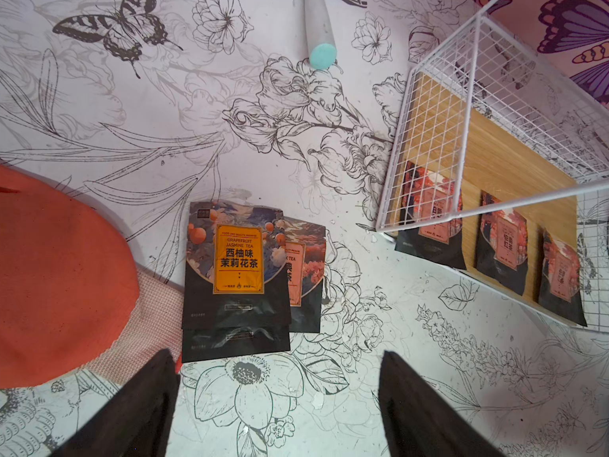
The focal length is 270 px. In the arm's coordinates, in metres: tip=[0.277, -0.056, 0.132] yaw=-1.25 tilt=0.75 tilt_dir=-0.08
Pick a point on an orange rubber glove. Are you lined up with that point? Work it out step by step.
Orange rubber glove: pixel (15, 261)
Where the gripper would land if lowered vertically: (231, 322)
Error right in the image ≈ -0.131 m
Error up in the image ≈ 0.038 m
Image right, in the arm's axes = (cos(yaw), sin(yaw)) = (cos(-1.25), sin(-1.25)) = (0.315, -0.949)
Image up, in the arm's axes = (-sin(yaw), cos(yaw)) = (0.949, 0.315)
Move = error right × image right + error up × image up = -0.131 × (0.315, -0.949) + 0.038 × (0.949, 0.315) = (-0.005, 0.136) m
New position = tip + move = (0.277, -0.056) + (-0.005, 0.136) = (0.272, 0.080) m
Length of the move = √((-0.005)² + 0.136²) = 0.136 m
Lined up (within 0.02 m)? 0.136 ≥ 0.02, so no
